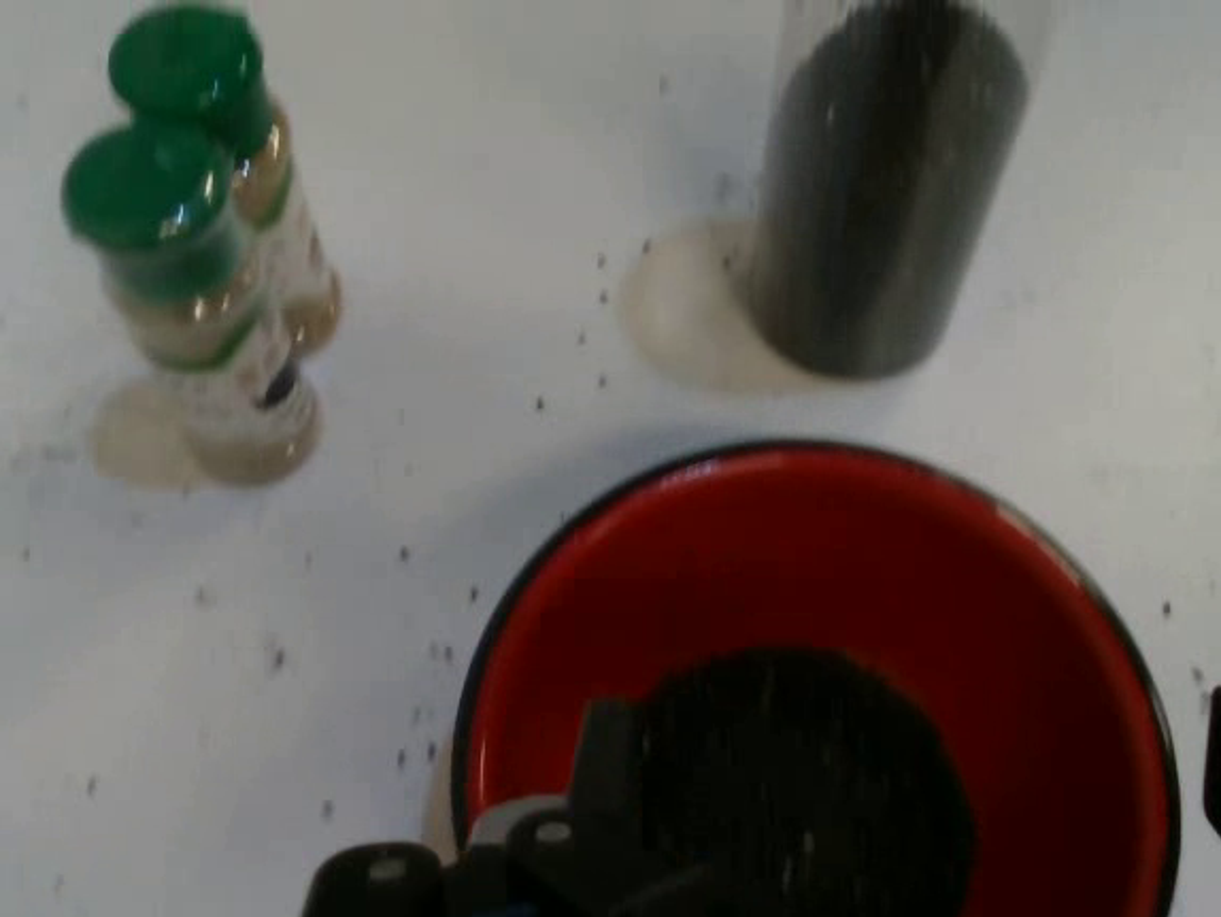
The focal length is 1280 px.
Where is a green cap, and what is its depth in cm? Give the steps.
Position in the image: (145, 186)
Opposite edges: (135, 122), (166, 300)
Size in the image = √((166 − 135)² + (300 − 122)²) = 181 px
True size ≈ 4.2 cm
Distance = focal length × true size ÷ size in the image = 1280 × 4.2 ÷ 181 = 29.7 cm
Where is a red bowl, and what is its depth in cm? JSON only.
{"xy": [868, 554], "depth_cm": 33.1}
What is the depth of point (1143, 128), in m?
0.449
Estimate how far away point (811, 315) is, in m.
0.379
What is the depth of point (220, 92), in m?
0.314
